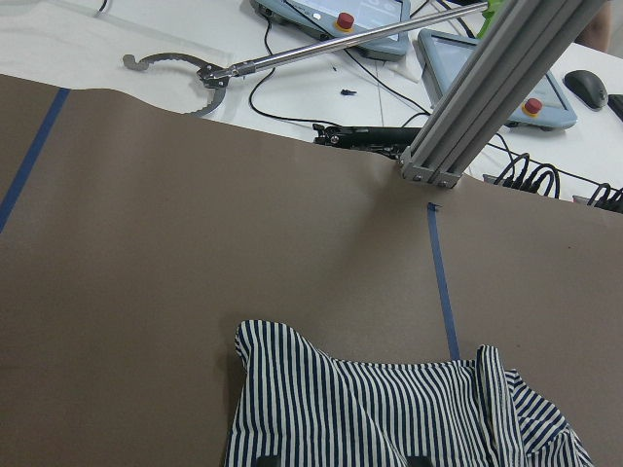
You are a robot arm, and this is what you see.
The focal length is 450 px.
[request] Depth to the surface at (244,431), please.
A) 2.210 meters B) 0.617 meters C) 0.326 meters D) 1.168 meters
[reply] C
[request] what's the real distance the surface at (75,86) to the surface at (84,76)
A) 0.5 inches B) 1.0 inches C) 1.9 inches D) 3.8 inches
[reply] B
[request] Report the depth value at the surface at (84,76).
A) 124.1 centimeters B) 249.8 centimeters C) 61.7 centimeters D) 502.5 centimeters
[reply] C
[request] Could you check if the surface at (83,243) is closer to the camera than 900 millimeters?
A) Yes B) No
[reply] A
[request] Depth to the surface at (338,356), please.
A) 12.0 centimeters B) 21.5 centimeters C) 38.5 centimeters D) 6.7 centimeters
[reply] C
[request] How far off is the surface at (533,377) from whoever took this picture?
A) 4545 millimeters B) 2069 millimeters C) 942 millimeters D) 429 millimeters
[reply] D
